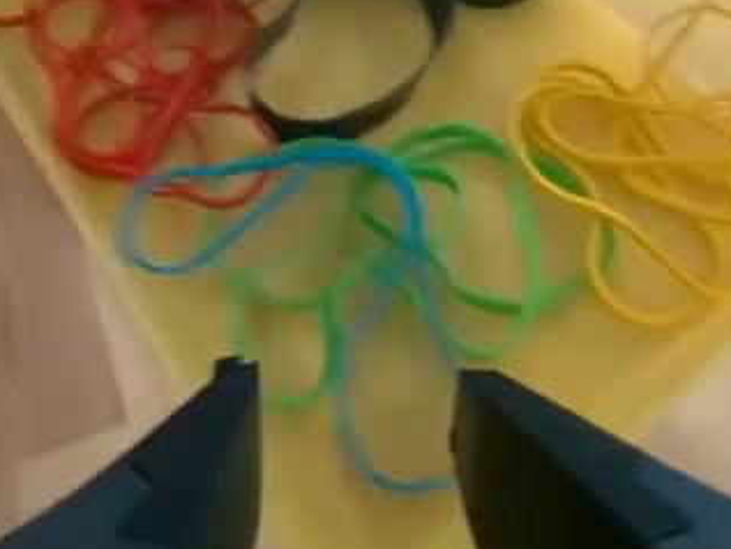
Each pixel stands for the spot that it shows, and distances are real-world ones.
How far is pixel (104, 462) from pixel (386, 384)? Tell me briefly.
Pixel (104, 462) and pixel (386, 384) sit about 7.0 centimeters from each other.
How far off is pixel (61, 224) from whoever took this picture? Answer in a sentence.
From where the picture was taken, pixel (61, 224) is about 20.3 centimeters away.
distance from camera to pixel (26, 367)? Tell me briefly.
Along the camera's viewing axis, pixel (26, 367) is 18.4 centimeters out.
What's the distance from my viewpoint to pixel (5, 183)? Tell me briefly.
The distance between the lens and pixel (5, 183) is 20.9 centimeters.
Quick one: depth of pixel (552, 312)? Tell me briefly.
The depth of pixel (552, 312) is 19.4 centimeters.
